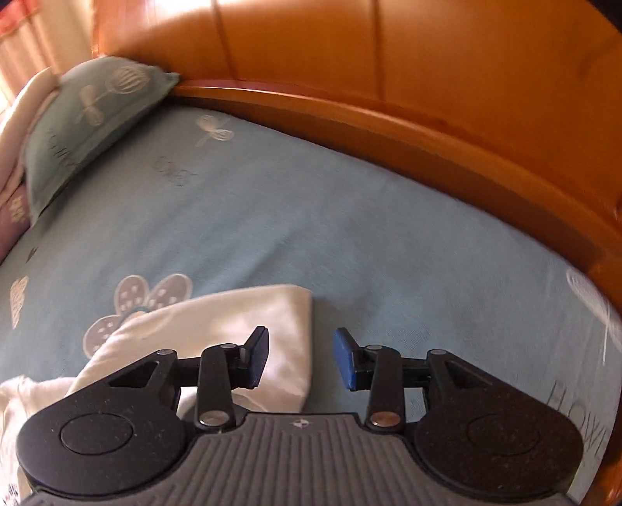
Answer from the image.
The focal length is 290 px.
Which is nearer to us in this shot, the point at (342,335) or the point at (395,292)?
Answer:
point at (342,335)
Straight-line distance, the point at (369,90) to the green pillow at (86,117) (m)? Roughly is fine. Digits only.
Answer:
0.55
Need depth of the point at (302,181) from the camera. Use m. Roughly is fine. Digits only.
Answer:
0.31
Of the green pillow at (86,117) and the point at (243,252), which has the smaller depth?
Answer:
point at (243,252)
I want the one farther from the camera, the point at (81,302) or the point at (389,279).
Answer:
point at (81,302)
i need the depth for the point at (369,90)
Use m. Roughly is fine. Digits only.
Answer:
0.25
What is the true 3D distance from the point at (395,292) to the point at (243,252) (m)? Roughly is fine. Digits only.
Answer:
0.14
